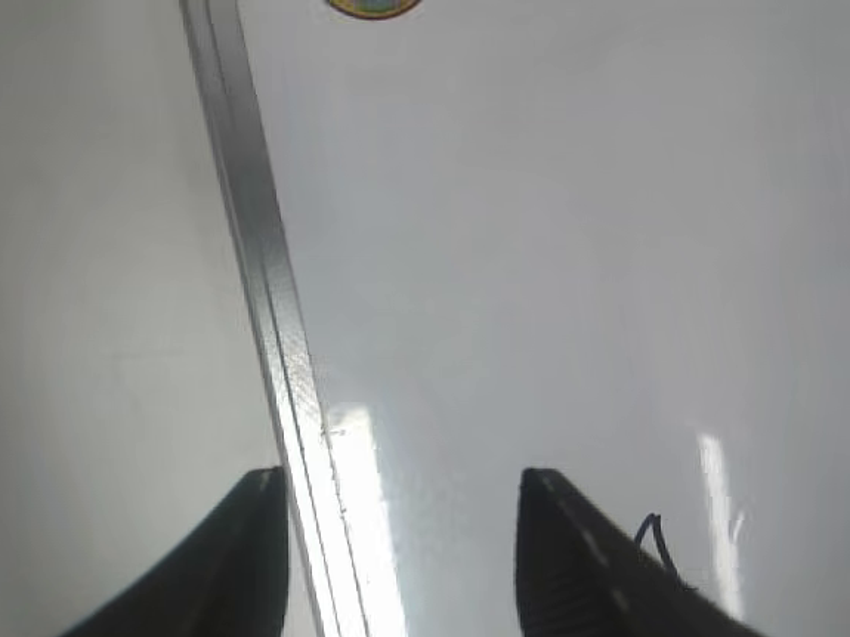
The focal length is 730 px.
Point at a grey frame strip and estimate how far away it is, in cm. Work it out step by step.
Position in the image: (215, 25)
Edge pixels: (262, 358), (306, 349)
Apparent span = sqrt((306 - 262)**2 + (358 - 349)**2) = 45 px
Real span ~ 1.6 cm
Depth = focal length * real span / apparent span = 730 * 1.6 / 45 = 26.0 cm
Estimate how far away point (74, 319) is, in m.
0.26
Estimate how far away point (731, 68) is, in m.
0.30
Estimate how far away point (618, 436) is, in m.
0.31
